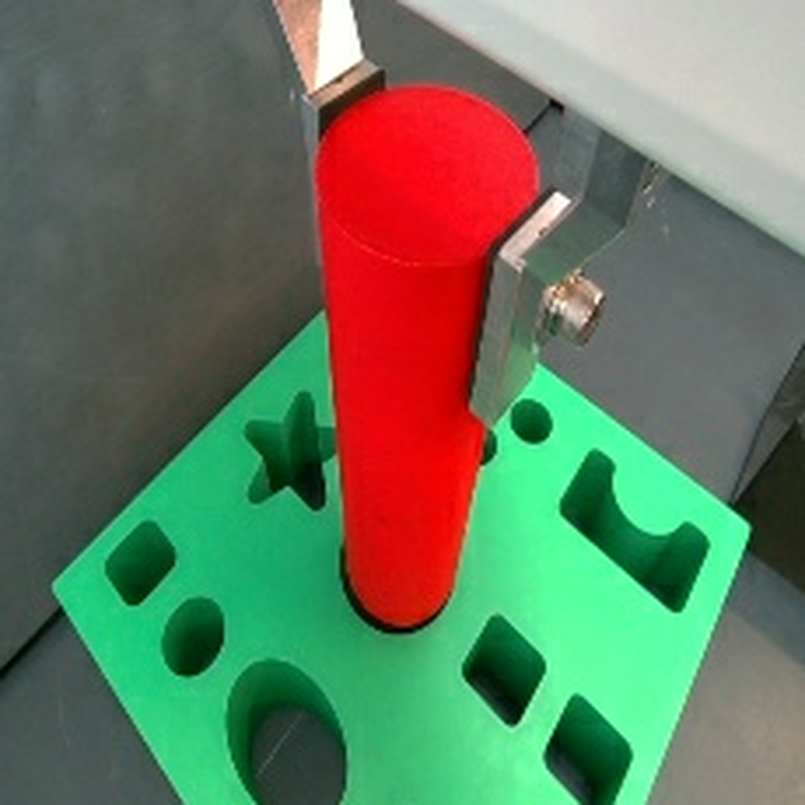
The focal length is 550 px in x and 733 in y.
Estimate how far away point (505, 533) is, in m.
0.25
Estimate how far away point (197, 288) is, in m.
0.33
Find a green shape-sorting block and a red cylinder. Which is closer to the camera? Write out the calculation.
Green shape-sorting block: pixel (537, 715), depth ≈ 21.5 cm
Red cylinder: pixel (414, 183), depth ≈ 11.9 cm
Depths: 11.9 < 21.5
Closer: red cylinder
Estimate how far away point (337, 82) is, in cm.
13.4
